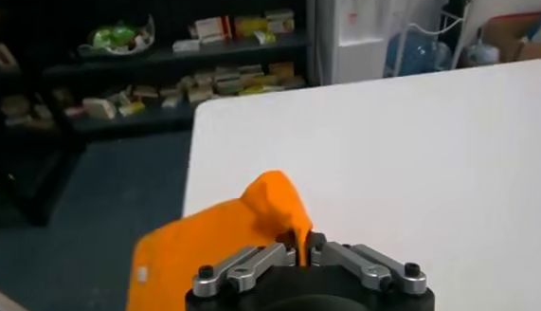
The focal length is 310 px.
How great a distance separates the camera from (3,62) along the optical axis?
65.12 inches

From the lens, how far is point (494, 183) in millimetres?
408

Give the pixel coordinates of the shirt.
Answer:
(226, 240)

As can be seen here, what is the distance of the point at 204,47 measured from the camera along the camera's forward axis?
1.63 m

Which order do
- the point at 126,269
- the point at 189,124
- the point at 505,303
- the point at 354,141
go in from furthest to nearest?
the point at 189,124 > the point at 126,269 > the point at 354,141 > the point at 505,303

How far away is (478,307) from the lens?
0.972 feet

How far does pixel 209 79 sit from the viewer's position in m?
1.84

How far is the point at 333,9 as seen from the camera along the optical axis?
4.736 ft

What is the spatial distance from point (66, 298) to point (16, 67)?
1.19 meters

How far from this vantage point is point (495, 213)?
373mm

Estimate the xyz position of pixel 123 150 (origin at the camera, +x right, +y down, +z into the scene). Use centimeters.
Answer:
(-84.6, -2.9, 182.9)

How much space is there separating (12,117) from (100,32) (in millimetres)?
856

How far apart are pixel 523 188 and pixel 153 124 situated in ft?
6.33

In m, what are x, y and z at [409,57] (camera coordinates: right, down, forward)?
(0.782, -0.549, 1.718)

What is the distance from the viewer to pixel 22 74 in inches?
61.19

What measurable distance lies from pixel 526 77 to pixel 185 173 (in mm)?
1444

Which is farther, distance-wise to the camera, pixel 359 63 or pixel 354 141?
pixel 359 63

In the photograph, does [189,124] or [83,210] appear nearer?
[83,210]
